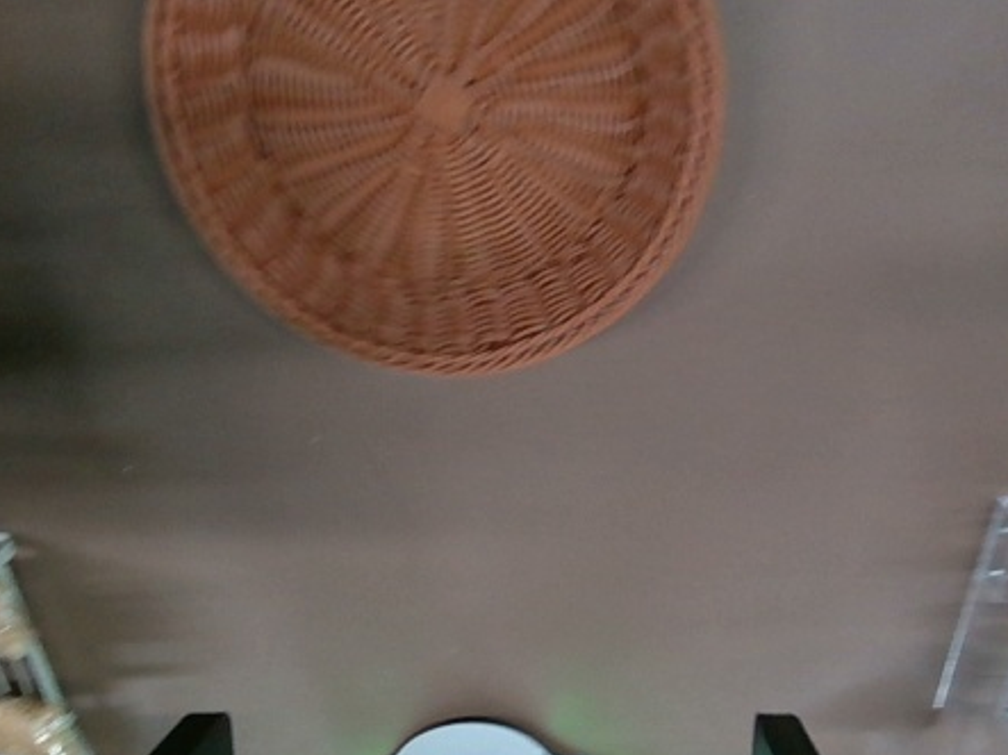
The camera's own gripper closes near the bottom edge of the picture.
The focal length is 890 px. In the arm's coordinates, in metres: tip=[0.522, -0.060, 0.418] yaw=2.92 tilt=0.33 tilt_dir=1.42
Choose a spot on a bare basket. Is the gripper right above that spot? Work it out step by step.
Bare basket: pixel (435, 114)
Going straight down, the gripper lands at: (523, 205)
Offset right in the image ≈ -0.049 m
Offset up in the image ≈ 0.052 m
Image right, in the arm's axes = (cos(yaw), sin(yaw)) = (cos(2.92), sin(2.92)) = (-0.976, 0.220)
Image up, in the arm's axes = (-sin(yaw), cos(yaw)) = (-0.220, -0.976)
Move = offset right · image right + offset up · image up = -0.049 · (-0.976, 0.220) + 0.052 · (-0.220, -0.976) = (0.036, -0.062) m
New position = tip + move = (0.522, -0.060) + (0.036, -0.062) = (0.558, -0.122) m
Distance to move = √(0.036² + (-0.062)²) = 0.072 m
Lined up (within 0.02 m)? 0.072 ≥ 0.02, so no
